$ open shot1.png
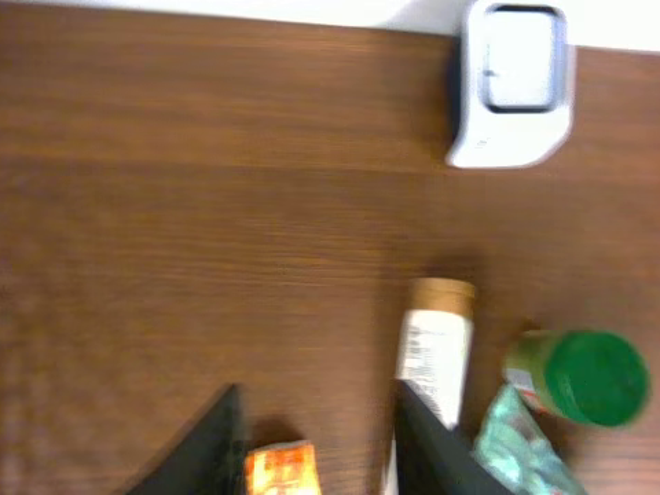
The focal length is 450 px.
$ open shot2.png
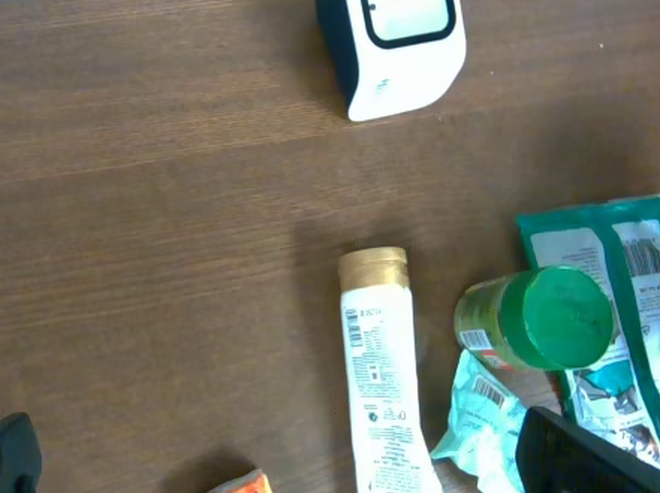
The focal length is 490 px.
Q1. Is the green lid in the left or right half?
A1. right

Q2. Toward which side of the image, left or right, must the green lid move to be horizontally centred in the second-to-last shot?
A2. left

